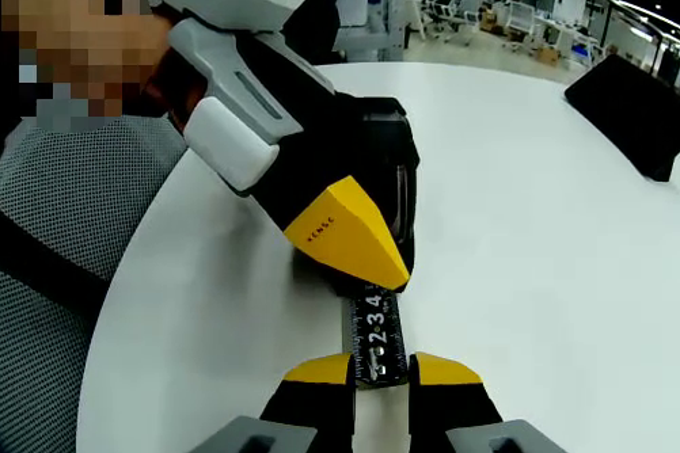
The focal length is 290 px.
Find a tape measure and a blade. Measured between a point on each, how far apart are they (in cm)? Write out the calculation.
Tape measure: pixel (380, 172), depth ≈ 12.0 cm
Blade: pixel (376, 335), depth ≈ 11.6 cm
Gap in the image plane ≈ 7.0 cm
Depth gap = 12.0 − 11.6 = 0.4 cm
Straight-line distance = √(gap in the image plane² + depth gap²) = √(7.0² + 0.4²) = 7.0 cm
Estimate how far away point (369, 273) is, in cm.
10.6
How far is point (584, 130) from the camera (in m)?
0.325
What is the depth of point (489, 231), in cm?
19.2
